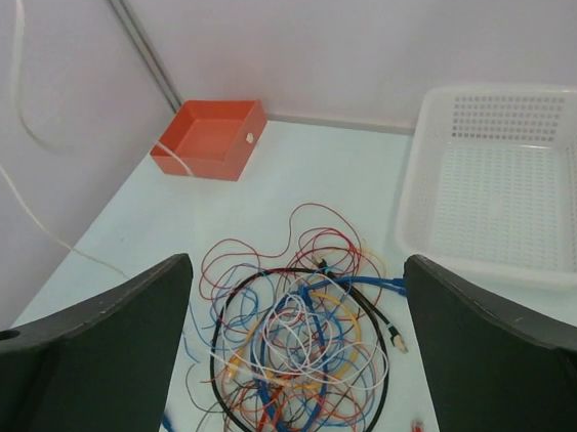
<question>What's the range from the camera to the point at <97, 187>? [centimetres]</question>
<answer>90.9 centimetres</answer>
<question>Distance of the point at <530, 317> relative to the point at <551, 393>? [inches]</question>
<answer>1.0 inches</answer>
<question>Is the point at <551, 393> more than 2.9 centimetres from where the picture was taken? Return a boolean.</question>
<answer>true</answer>
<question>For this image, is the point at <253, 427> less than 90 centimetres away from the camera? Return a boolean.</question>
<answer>true</answer>
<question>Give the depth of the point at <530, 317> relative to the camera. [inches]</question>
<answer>3.3 inches</answer>
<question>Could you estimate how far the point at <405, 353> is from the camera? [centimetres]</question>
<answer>54.0 centimetres</answer>
